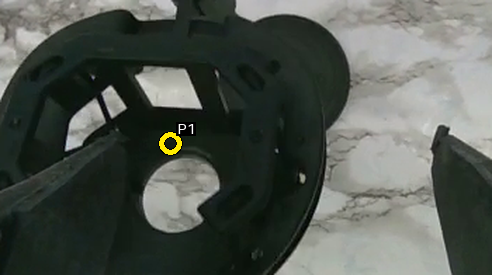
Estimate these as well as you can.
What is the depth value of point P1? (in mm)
216
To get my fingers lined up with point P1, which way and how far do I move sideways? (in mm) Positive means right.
-44
